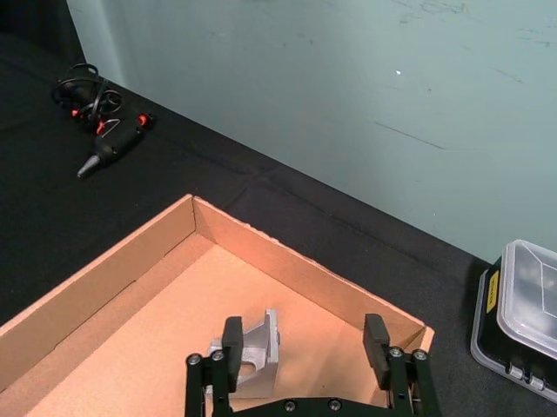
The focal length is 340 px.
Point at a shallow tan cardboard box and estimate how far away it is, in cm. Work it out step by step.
Position in the image: (101, 347)
Opposite edges: (26, 309), (386, 302)
Apparent span = sqrt((386 - 26)^2 + (309 - 302)^2) = 360 px
Actual span ≈ 21.5 cm
Distance from the camera = focal length * actual span / apparent span = 340 * 21.5 / 360 = 20.3 cm
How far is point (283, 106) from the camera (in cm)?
67.9
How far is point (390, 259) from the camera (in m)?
0.303
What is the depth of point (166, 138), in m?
0.395
